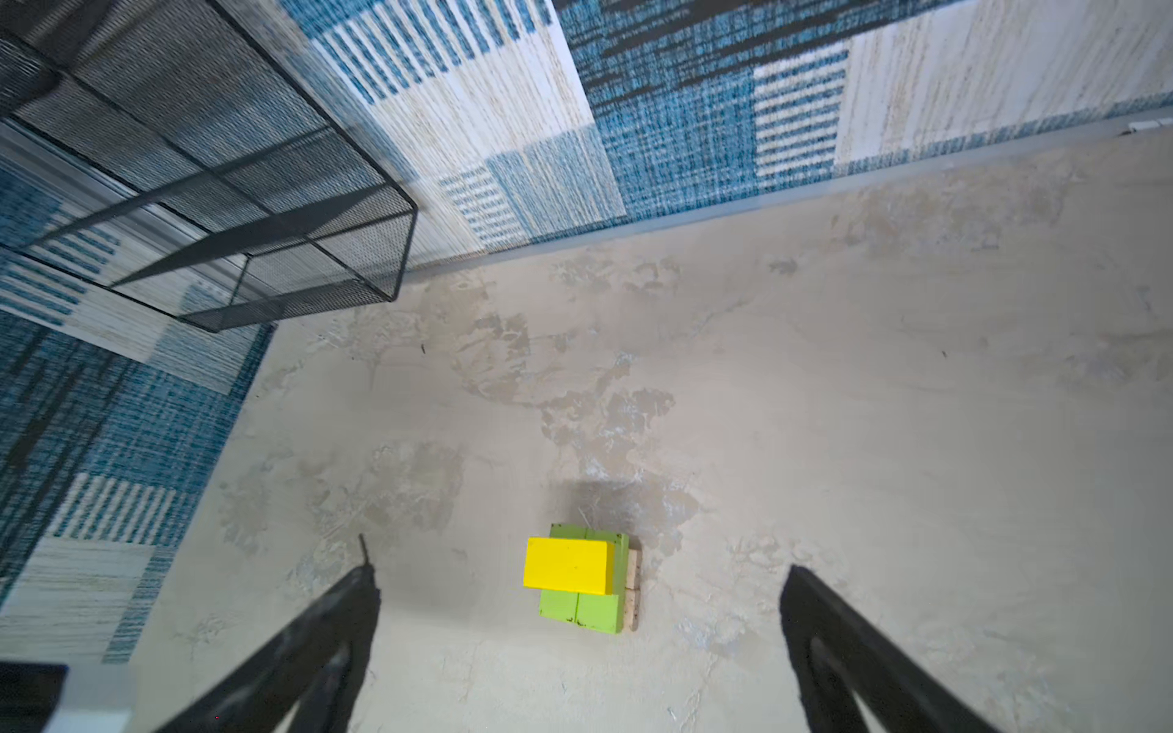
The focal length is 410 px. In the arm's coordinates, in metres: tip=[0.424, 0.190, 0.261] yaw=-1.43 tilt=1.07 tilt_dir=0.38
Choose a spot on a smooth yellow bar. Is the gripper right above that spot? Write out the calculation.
Smooth yellow bar: at (572, 566)
Where the gripper would land: (713, 619)
Gap right in the picture ~ -0.079 m
Gap up in the picture ~ 0.029 m
Picture right, in the arm's axes = (cos(yaw), sin(yaw)) = (cos(-1.43), sin(-1.43)) = (0.140, -0.990)
Picture up, in the arm's axes = (-sin(yaw), cos(yaw)) = (0.990, 0.140)
Move = gap right * picture right + gap up * picture up = -0.079 * (0.140, -0.990) + 0.029 * (0.990, 0.140) = (0.018, 0.082) m
Goal = tip + move = (0.424, 0.190) + (0.018, 0.082) = (0.442, 0.272) m
Length of the move = sqrt(0.018**2 + 0.082**2) = 0.084 m
Lined up (within 0.02 m)? 0.084 >= 0.02, so no
